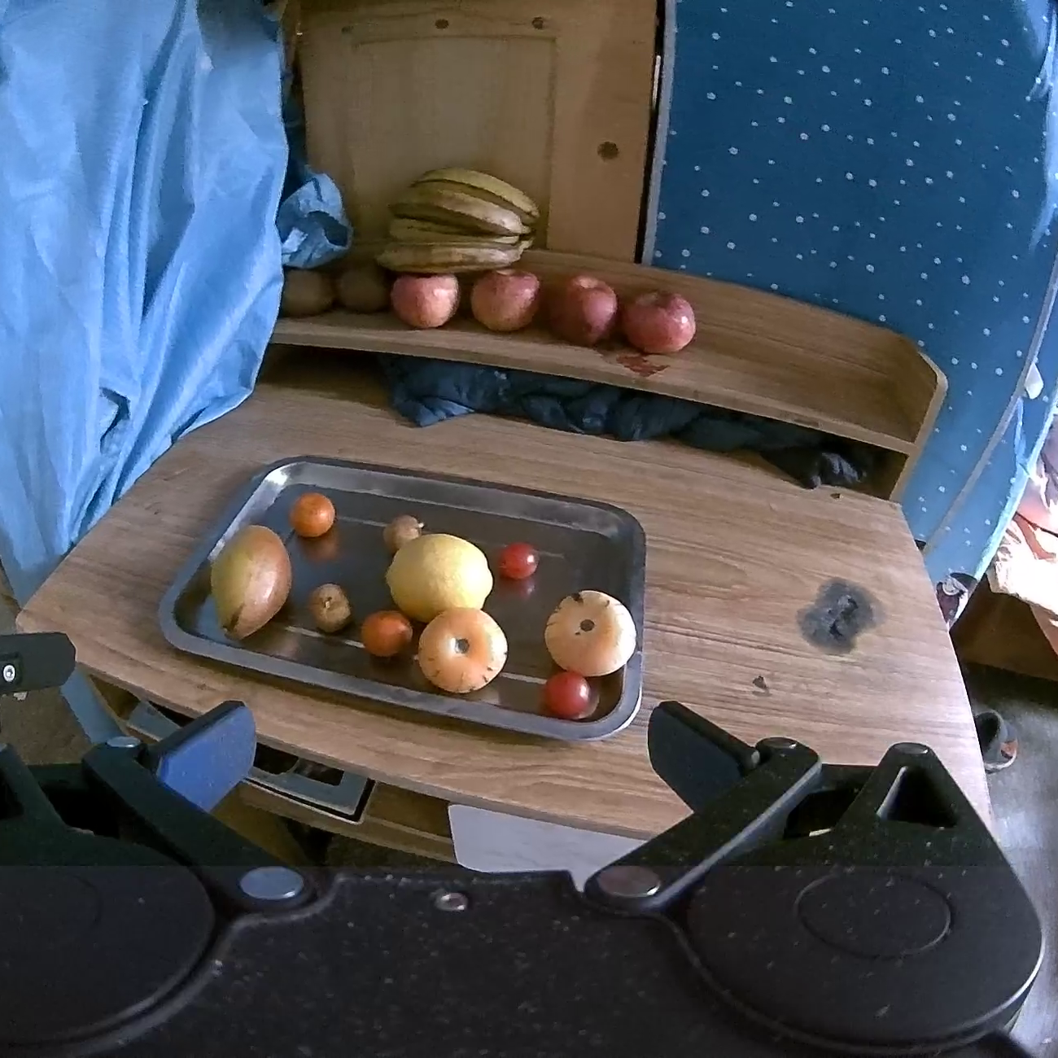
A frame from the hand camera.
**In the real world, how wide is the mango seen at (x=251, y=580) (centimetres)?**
5.8 cm

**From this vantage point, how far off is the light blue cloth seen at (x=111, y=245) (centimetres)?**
36.5 cm

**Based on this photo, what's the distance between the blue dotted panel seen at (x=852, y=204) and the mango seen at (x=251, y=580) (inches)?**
22.8 in

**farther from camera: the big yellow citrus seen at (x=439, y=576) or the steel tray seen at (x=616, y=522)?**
The steel tray

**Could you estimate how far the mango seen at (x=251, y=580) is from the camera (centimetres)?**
33.9 cm

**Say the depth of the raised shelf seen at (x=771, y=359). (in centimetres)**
51.0 cm

